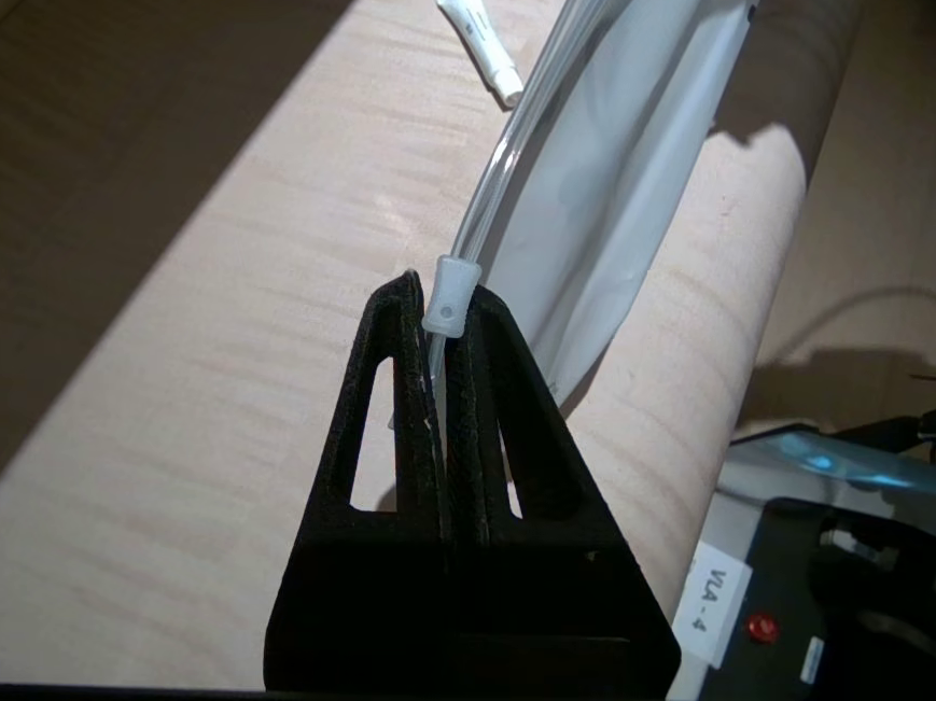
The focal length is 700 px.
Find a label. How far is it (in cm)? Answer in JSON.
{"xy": [718, 573], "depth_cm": 68.0}
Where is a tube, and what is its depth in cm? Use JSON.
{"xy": [460, 2], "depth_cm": 31.3}
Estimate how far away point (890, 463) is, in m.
0.720
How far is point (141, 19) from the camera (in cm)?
33.1
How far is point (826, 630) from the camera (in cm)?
66.8
